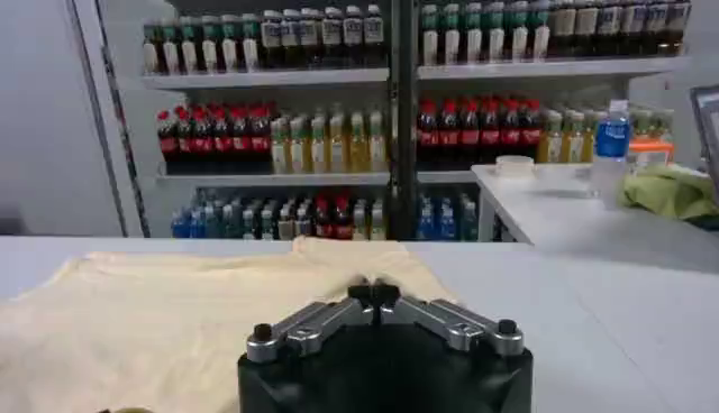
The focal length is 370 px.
Do you have the garment in sight? Return a boolean. Answer: true
